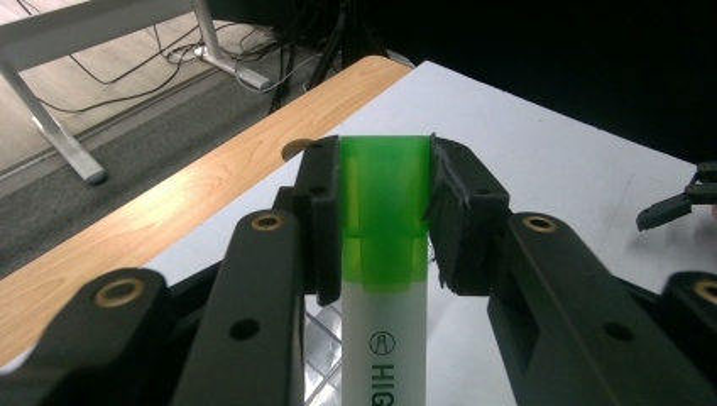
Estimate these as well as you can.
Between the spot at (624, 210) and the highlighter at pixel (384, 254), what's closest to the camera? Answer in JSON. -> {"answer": "highlighter at pixel (384, 254)"}
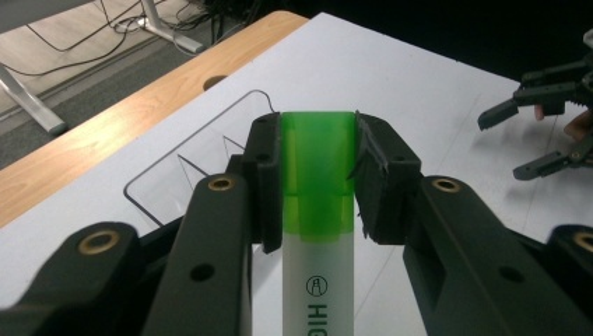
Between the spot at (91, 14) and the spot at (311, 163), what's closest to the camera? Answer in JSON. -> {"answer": "spot at (311, 163)"}
